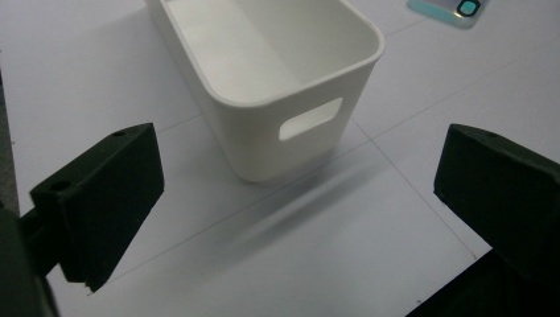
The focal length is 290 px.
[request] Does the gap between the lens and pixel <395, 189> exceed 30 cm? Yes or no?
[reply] no
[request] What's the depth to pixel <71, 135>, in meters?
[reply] ~0.229 m
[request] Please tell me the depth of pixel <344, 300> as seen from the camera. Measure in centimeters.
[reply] ~17.2 cm
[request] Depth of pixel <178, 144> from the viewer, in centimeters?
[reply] ~22.7 cm
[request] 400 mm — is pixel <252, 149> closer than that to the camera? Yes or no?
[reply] yes
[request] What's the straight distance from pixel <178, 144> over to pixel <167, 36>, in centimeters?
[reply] ~9.2 cm
